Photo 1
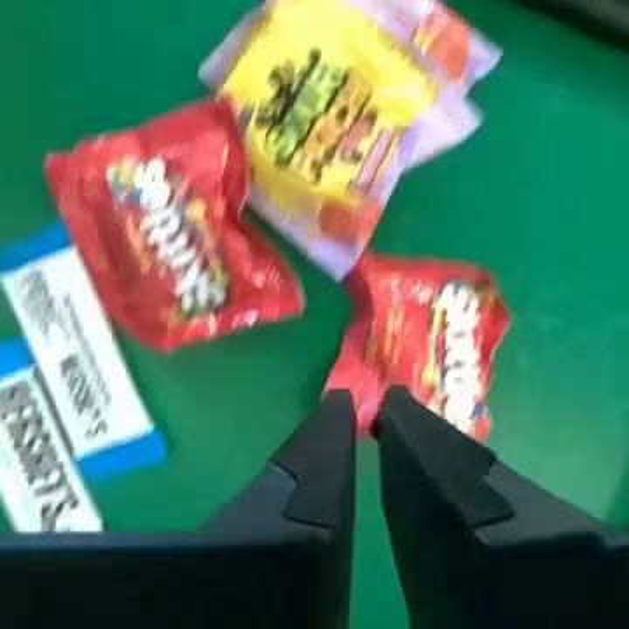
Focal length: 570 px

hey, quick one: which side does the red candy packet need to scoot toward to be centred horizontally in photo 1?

right

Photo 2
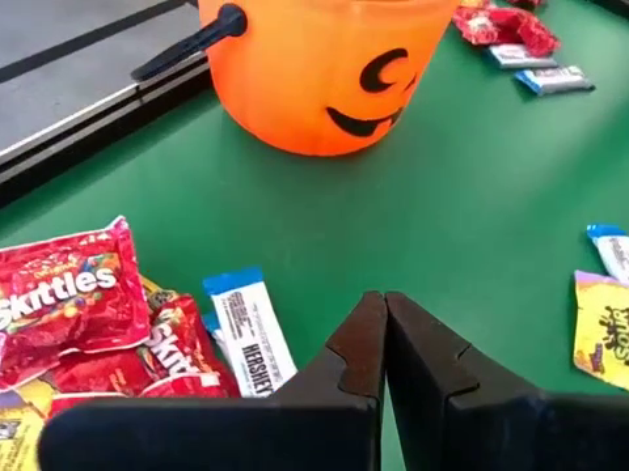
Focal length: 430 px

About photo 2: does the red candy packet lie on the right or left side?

left

